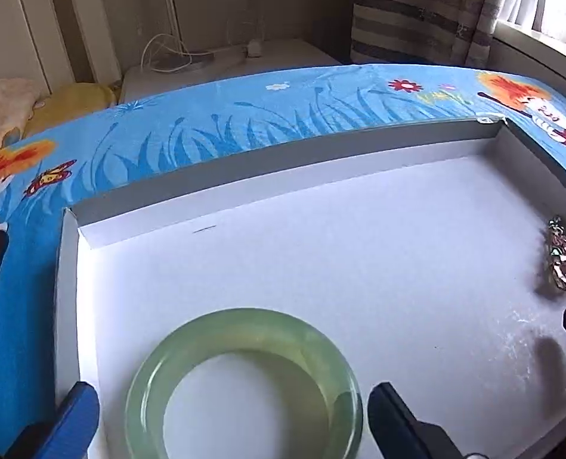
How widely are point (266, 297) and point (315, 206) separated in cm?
6.3

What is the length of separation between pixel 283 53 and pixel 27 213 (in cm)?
81.5

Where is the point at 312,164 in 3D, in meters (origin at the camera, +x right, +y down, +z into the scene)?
(0.017, -0.036, 0.200)

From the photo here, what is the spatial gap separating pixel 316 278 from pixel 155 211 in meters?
0.087

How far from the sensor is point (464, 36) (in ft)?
1.834

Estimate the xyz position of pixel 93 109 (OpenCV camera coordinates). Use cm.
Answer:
(-39.4, -27.7, 69.6)

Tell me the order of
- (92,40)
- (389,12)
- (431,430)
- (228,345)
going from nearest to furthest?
(431,430) → (228,345) → (389,12) → (92,40)

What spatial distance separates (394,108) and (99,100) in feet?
2.280

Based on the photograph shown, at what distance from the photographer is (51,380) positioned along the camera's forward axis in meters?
0.124

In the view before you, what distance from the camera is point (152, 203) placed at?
0.582 ft

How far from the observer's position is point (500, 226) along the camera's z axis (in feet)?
0.618

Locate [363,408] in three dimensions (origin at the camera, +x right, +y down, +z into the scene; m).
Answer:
(0.030, 0.062, 0.118)

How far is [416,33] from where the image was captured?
70.2 centimetres

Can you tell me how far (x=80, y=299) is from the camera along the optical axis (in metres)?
0.139

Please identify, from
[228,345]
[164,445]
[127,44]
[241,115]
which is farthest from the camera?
[127,44]

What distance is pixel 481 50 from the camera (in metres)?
0.552

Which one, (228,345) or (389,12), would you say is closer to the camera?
(228,345)

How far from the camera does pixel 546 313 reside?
0.485ft

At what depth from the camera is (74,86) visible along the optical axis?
80.3 cm

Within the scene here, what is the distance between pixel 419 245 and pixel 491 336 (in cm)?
5.7

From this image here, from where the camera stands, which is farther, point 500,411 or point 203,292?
point 203,292

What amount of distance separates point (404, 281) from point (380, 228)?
1.38 inches

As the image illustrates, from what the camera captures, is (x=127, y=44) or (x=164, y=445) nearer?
(x=164, y=445)
